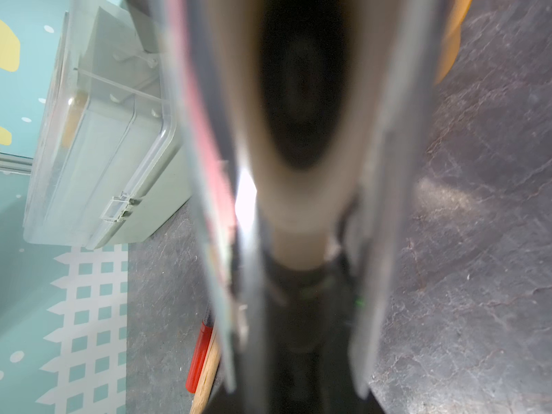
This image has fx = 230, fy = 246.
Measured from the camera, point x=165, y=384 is 484 mm away.
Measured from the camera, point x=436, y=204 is 190 mm away.
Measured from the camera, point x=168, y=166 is 364 mm away.
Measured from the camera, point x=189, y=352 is 435 mm away.
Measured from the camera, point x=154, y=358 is 529 mm away.
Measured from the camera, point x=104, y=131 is 305 mm away.
